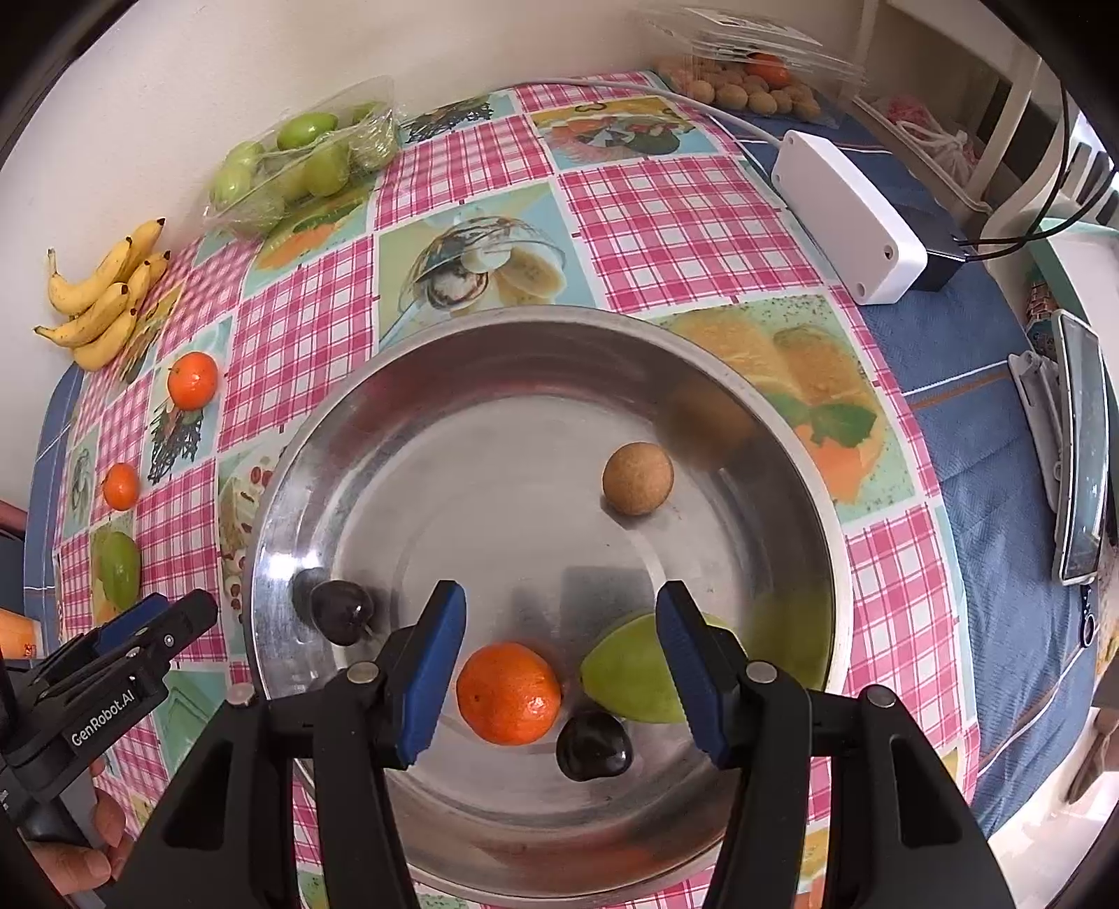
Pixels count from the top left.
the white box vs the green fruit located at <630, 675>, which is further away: The white box is farther.
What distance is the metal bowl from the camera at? I'd estimate 16.4cm.
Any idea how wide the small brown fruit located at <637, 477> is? roughly 2.7cm
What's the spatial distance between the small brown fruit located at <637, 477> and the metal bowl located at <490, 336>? Around 8.0cm, point to point.
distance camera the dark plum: 12.6cm from the camera.
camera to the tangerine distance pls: Estimated at 12.6cm.
